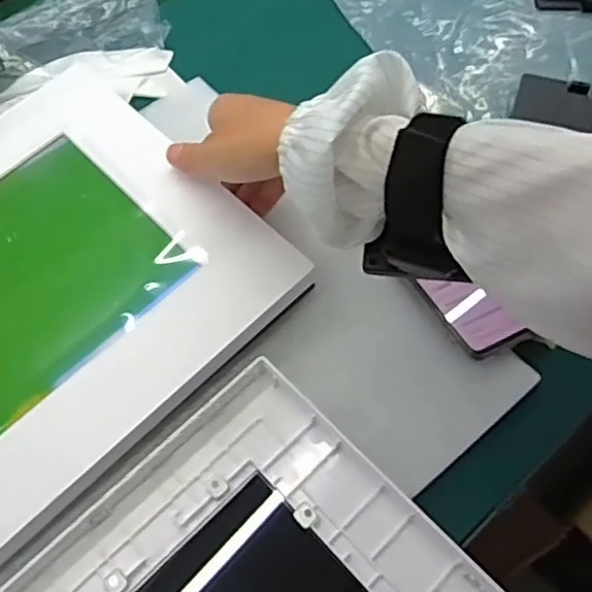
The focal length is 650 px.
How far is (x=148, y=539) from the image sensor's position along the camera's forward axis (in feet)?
1.148

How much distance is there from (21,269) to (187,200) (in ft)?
0.741

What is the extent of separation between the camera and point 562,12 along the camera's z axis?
566 mm

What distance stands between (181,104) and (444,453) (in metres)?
0.308

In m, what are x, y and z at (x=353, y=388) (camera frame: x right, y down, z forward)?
(0.032, 0.054, 0.413)

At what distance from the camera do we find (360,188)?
12.41 inches

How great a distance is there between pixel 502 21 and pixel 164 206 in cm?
34.6

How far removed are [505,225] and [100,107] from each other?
29.8cm

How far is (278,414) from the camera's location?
0.384 meters

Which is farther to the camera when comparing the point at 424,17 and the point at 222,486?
the point at 424,17

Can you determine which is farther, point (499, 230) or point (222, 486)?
point (222, 486)

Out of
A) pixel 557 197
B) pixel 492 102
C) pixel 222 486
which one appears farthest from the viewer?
pixel 492 102

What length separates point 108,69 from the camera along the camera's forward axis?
0.501 m

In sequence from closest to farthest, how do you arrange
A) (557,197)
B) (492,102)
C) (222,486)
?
(557,197), (222,486), (492,102)

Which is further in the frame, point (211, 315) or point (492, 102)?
point (492, 102)

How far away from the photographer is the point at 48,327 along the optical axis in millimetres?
575

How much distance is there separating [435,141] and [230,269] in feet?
0.511

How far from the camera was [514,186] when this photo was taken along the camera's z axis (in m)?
0.278

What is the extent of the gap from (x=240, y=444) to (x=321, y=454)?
4.5 cm

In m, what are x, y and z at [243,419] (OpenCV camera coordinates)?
(-0.032, 0.069, 0.382)

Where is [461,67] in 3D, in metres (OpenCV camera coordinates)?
(0.131, -0.187, 0.533)

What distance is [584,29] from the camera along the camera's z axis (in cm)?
55.5

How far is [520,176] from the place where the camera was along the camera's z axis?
0.906ft
